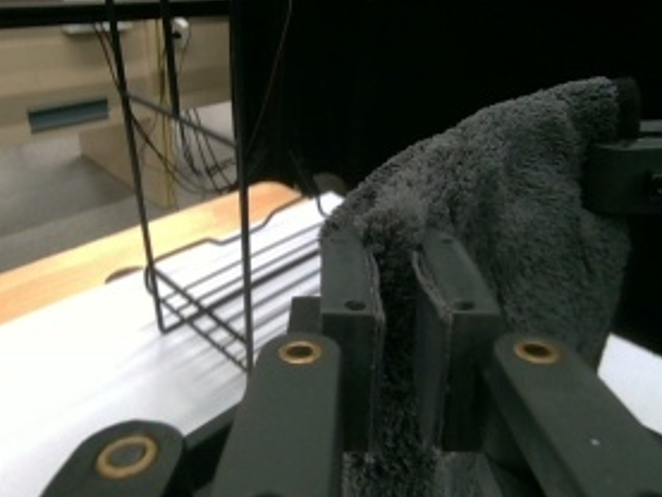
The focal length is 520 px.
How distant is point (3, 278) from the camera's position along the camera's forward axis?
47.2cm

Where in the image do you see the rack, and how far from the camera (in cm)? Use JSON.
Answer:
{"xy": [213, 278], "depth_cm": 47.0}

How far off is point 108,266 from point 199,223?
0.362 feet

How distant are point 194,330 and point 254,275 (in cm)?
8.8

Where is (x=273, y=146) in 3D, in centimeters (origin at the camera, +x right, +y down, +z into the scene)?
(-17.8, -31.7, 161.3)

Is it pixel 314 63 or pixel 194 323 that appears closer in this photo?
pixel 194 323

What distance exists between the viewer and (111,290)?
44.3cm

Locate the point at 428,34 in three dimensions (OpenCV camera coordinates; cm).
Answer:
(23.8, -52.1, 124.9)

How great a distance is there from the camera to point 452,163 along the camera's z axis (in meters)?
0.13

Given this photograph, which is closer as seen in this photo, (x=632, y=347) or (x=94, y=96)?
(x=632, y=347)

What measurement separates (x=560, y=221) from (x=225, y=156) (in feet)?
6.20

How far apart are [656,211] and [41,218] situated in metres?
1.80

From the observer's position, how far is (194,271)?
0.48 metres

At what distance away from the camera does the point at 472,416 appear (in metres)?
0.08

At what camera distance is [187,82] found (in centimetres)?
160.6

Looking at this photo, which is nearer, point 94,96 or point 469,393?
point 469,393

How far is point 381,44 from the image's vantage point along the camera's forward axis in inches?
54.42

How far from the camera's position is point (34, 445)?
12.37 inches
